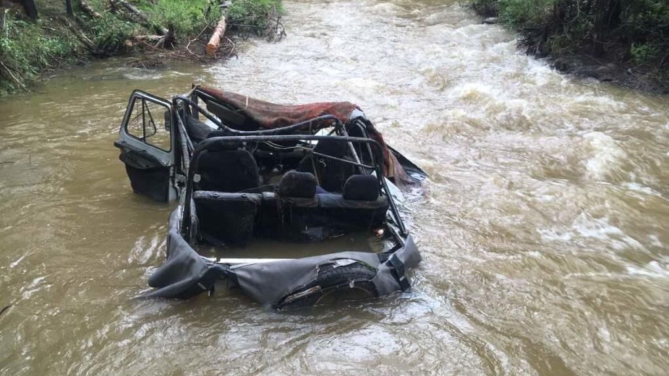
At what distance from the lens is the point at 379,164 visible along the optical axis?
555 centimetres

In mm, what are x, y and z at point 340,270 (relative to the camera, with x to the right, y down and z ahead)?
(54, 717, 4480)

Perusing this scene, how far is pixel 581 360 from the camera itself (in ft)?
14.6

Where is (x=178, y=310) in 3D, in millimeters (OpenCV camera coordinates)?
(-1474, 1159, 4887)

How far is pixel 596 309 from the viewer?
202 inches

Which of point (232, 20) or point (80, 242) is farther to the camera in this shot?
point (232, 20)

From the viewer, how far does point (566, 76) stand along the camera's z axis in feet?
45.2

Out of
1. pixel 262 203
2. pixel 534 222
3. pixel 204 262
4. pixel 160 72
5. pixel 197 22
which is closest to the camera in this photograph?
pixel 204 262

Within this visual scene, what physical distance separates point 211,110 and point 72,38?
9256 millimetres

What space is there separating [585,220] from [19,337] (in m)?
6.69

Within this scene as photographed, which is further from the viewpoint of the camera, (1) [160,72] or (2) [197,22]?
(2) [197,22]

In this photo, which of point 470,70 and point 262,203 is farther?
point 470,70

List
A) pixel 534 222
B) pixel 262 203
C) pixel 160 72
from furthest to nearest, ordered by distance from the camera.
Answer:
pixel 160 72 → pixel 534 222 → pixel 262 203

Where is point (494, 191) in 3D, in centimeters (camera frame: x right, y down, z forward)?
(242, 5, 782)

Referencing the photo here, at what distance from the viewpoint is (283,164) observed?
24.0 feet

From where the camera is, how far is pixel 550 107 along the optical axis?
11531mm

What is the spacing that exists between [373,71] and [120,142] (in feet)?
30.7

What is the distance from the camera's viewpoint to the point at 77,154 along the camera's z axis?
28.3 ft

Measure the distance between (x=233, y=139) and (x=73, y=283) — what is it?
90.1 inches

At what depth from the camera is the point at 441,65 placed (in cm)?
1490

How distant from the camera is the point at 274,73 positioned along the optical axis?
14.5 meters

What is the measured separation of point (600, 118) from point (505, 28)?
8761mm

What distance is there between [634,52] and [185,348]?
43.3ft
